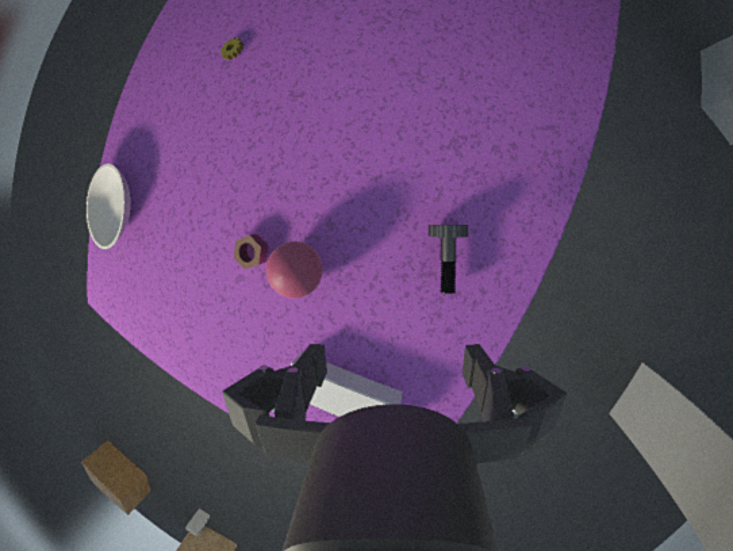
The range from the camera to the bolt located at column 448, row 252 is 198 mm.
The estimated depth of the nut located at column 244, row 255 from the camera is 239 mm.
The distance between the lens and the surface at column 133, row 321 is 294 mm.
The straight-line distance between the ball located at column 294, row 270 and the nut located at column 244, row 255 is 72 mm.
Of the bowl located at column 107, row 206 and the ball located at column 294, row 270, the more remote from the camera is the bowl.
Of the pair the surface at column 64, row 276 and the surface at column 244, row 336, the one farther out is the surface at column 64, row 276.
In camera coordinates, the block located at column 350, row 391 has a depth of 226 mm.
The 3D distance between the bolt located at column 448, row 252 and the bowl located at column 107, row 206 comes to 395 mm.
